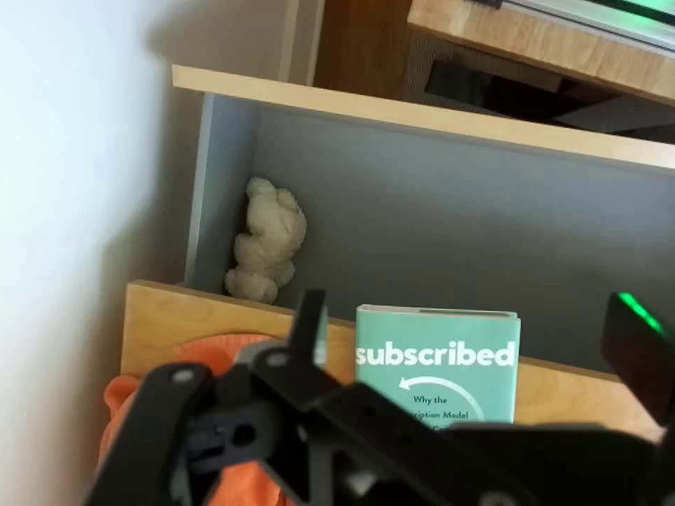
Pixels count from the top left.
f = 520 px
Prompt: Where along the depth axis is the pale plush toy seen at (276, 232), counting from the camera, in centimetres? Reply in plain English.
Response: Approximately 71.6 centimeters.

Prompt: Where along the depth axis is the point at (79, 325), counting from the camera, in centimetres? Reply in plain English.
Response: Approximately 61.5 centimeters.

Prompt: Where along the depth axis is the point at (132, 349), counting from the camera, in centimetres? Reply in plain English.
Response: Approximately 60.5 centimeters.

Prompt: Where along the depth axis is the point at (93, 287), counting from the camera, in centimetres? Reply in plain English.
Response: Approximately 62.3 centimeters.

